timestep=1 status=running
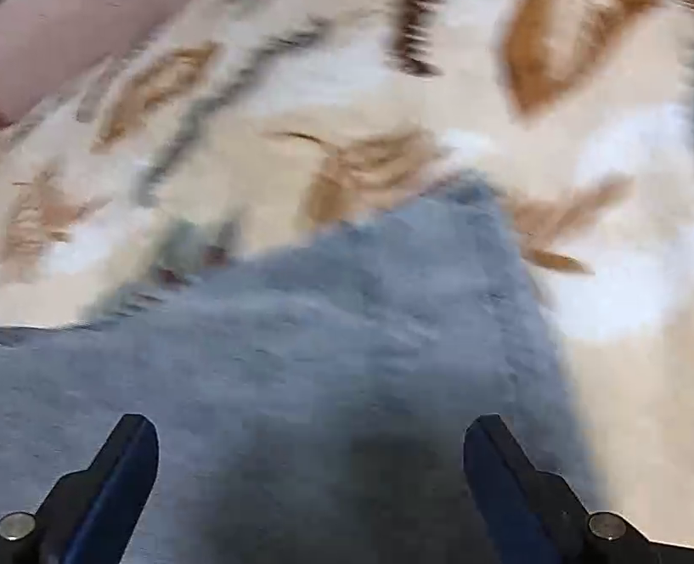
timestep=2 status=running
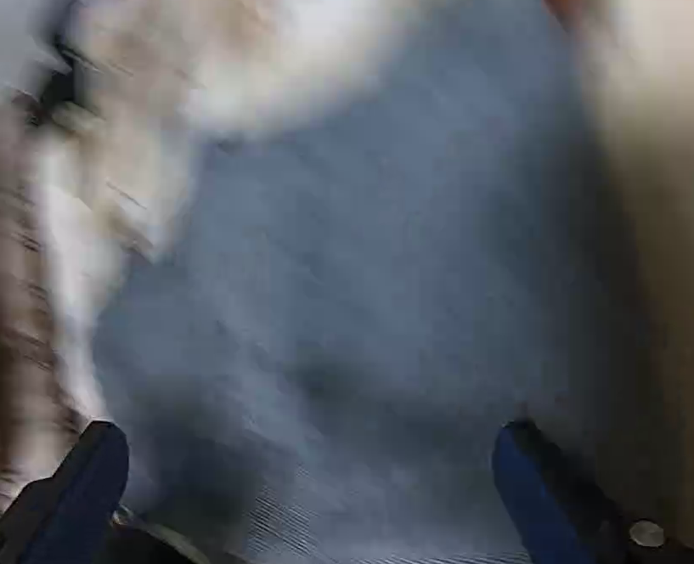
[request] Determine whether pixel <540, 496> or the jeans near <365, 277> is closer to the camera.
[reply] Pixel <540, 496>.
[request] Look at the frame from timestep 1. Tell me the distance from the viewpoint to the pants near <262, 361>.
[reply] About 23.9 cm from the camera.
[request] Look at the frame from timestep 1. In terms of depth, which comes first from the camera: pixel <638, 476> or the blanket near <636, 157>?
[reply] Pixel <638, 476> is nearer the lens.
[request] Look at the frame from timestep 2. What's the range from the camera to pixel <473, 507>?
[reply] About 13.5 cm from the camera.
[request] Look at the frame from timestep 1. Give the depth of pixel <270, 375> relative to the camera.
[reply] Pixel <270, 375> sits about 23.3 cm away.
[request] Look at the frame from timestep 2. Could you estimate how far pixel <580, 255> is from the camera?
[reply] Pixel <580, 255> sits about 12.0 cm away.
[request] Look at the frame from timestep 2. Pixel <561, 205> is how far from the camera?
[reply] It's roughly 12.5 cm from the lens.
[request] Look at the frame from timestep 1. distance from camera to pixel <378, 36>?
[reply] Roughly 35.7 cm from the viewpoint.
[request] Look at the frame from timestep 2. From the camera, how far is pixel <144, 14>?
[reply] 59.5 cm from the camera.
